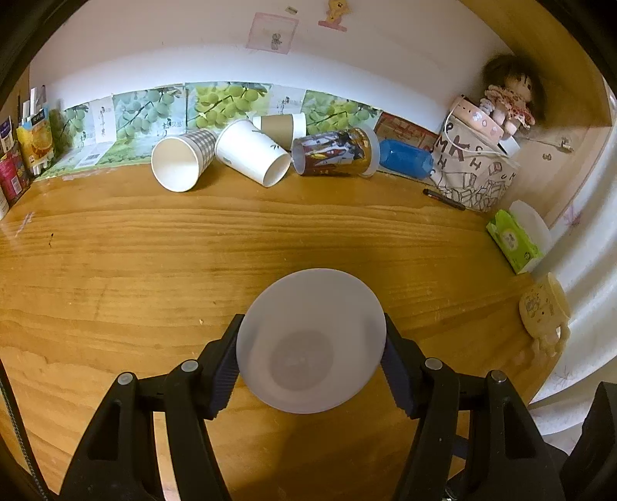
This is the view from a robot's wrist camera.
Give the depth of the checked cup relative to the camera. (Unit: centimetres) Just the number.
23.4
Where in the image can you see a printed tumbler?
(334, 152)
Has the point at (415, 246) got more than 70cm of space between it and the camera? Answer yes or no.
no
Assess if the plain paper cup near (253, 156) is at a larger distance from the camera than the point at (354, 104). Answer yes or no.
no
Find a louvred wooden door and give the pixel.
not in view
